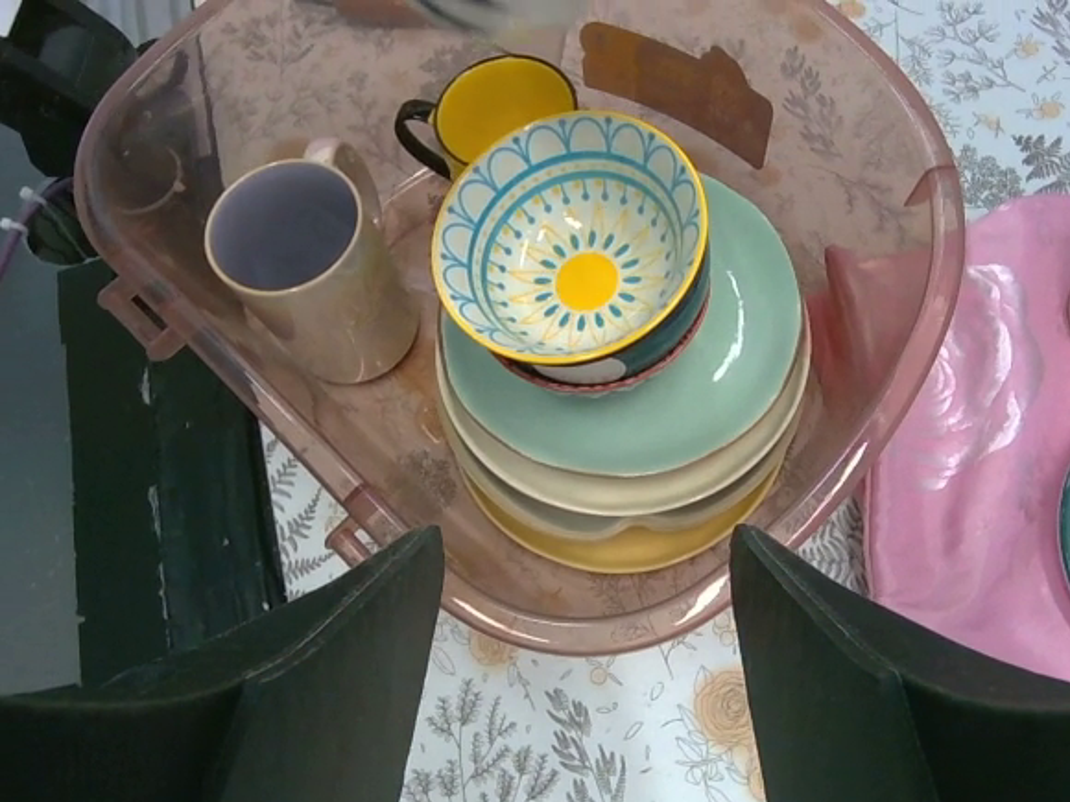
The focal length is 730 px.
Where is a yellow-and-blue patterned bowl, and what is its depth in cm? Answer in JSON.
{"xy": [572, 235], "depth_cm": 35.9}
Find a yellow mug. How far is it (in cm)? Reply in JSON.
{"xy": [502, 93], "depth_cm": 45.4}
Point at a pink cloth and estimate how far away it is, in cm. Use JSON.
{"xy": [965, 487], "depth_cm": 41.0}
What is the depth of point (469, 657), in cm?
41.9
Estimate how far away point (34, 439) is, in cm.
48.9
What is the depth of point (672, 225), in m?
0.326
